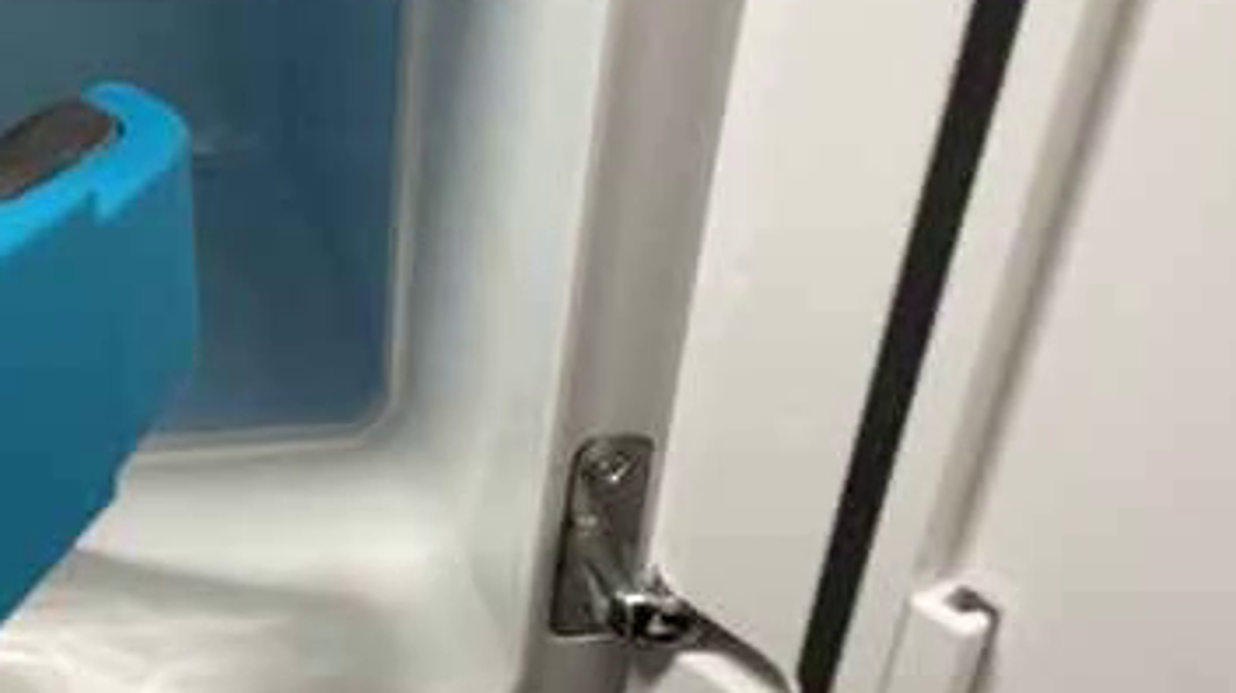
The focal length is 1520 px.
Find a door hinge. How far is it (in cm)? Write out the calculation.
Location: (607, 593)
Edge pixels: (624, 637), (649, 442)
Apparent span = √((649 − 624)² + (637 − 442)²) = 197 px
Physical span ≈ 2.7 cm
Depth = focal length × physical span ÷ apparent span = 1520 × 2.7 ÷ 197 = 20.8 cm
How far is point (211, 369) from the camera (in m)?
0.31
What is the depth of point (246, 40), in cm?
38.9
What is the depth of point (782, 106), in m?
0.17
